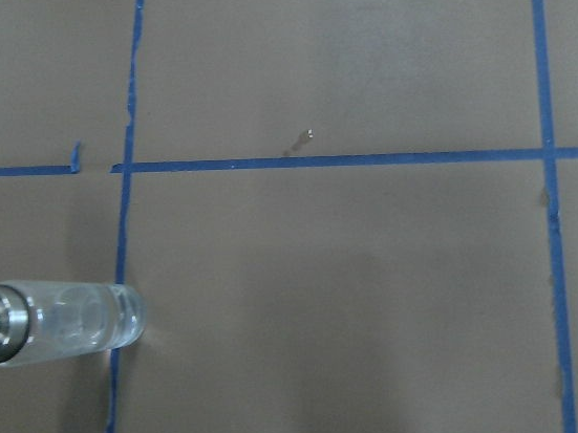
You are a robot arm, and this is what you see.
which farther point x=356, y=401 vs point x=247, y=34 - Point x=247, y=34.
depth at point x=196, y=102 - 495 mm.
nearer of point x=112, y=157 and point x=495, y=121 - Point x=495, y=121.
camera depth of point x=441, y=382 - 414 mm.
range to point x=2, y=395 - 497 mm.
point-to-point distance point x=495, y=121–point x=356, y=401 - 278 mm.
